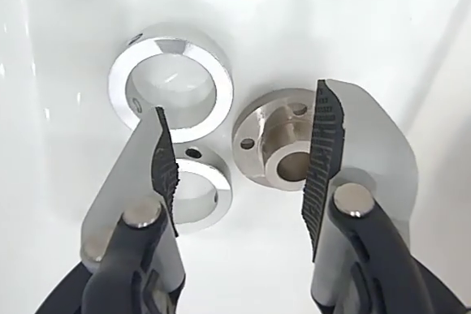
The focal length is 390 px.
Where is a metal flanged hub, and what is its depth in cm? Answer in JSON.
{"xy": [273, 129], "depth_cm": 17.9}
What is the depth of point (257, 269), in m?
0.25
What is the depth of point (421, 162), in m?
0.22
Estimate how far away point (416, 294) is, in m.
0.07
